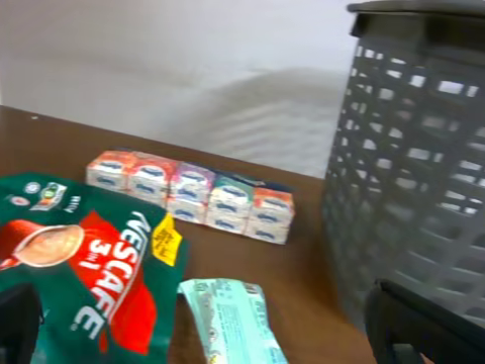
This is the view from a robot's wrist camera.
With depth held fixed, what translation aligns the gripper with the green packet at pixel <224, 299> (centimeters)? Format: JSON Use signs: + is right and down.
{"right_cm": 1.4, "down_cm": 14.1}
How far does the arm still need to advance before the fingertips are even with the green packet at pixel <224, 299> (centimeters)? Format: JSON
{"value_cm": 13.7}
